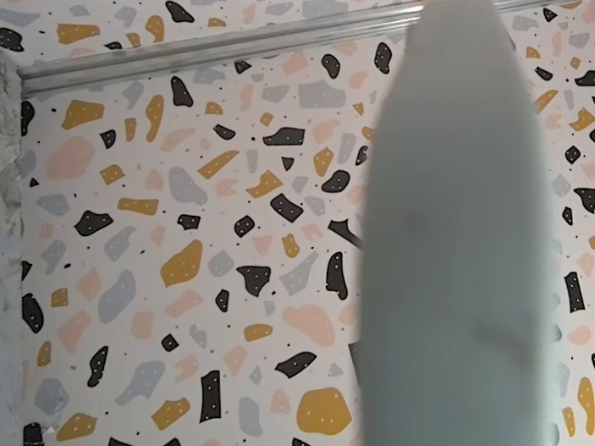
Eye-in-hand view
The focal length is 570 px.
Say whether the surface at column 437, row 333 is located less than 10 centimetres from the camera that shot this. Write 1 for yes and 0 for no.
1
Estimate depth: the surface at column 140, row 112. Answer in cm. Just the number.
86.4
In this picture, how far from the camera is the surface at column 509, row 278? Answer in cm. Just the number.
5.9
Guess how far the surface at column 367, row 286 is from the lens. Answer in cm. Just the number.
6.4
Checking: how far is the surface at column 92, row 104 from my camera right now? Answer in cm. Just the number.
87.1
